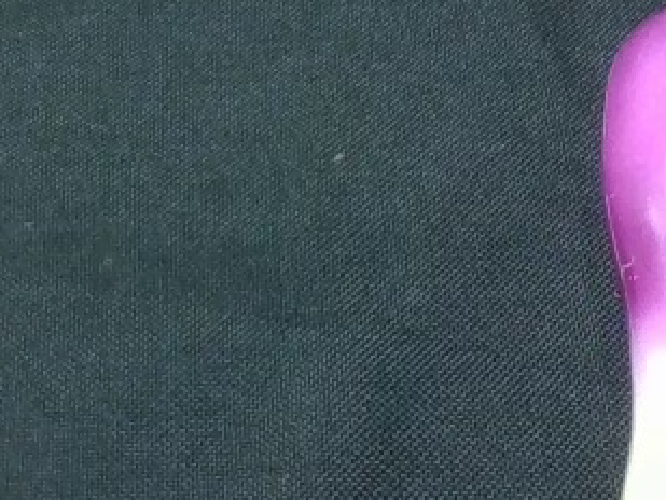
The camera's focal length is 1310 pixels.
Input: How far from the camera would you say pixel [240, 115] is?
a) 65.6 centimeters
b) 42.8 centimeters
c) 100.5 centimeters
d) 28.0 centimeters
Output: b)
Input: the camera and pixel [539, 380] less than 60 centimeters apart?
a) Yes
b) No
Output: a)
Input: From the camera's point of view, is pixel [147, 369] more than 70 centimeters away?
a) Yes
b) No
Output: b)
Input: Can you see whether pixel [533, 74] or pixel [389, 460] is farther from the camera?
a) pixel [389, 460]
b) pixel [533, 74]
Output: b)
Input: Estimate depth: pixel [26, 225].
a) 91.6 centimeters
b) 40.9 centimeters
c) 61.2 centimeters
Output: b)
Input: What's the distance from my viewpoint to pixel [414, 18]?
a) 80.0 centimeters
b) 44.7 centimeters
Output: b)
